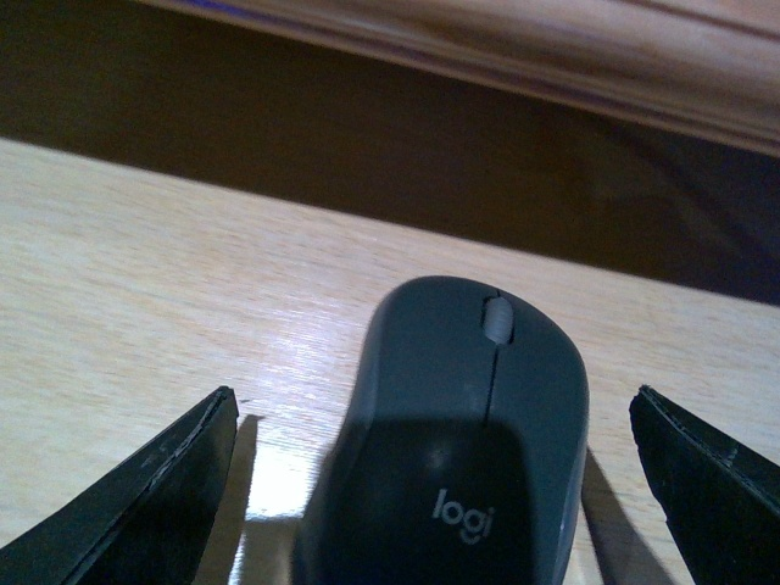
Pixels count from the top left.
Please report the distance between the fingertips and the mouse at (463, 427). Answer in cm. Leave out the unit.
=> 1
